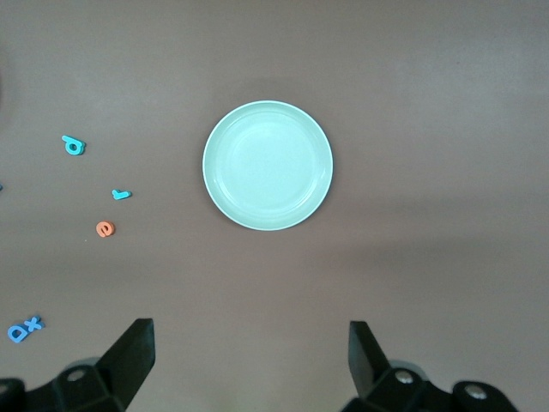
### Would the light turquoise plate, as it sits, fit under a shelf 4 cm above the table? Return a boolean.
True

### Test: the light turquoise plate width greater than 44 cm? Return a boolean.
False

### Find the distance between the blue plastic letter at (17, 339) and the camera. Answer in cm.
About 58.3 cm

